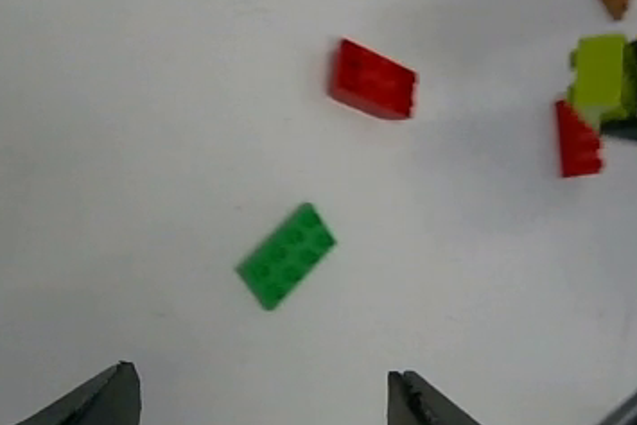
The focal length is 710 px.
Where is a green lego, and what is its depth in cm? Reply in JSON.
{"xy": [287, 255], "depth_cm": 41.1}
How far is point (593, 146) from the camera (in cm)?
57.5
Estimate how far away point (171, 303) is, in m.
0.377
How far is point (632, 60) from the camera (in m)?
0.324
